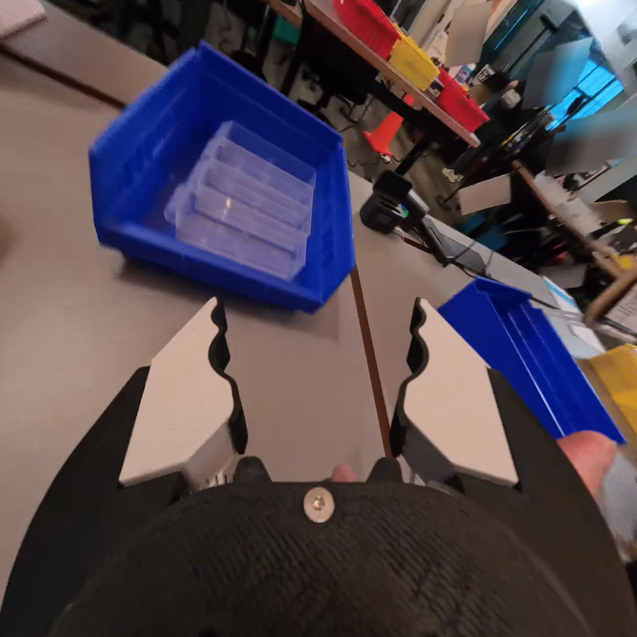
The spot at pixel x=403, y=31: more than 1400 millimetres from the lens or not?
Yes.
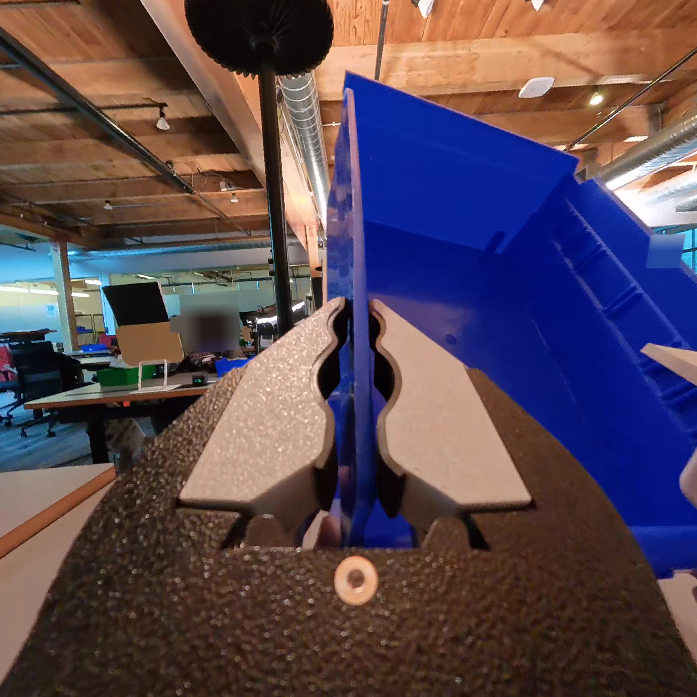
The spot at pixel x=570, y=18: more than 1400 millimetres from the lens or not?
Yes.
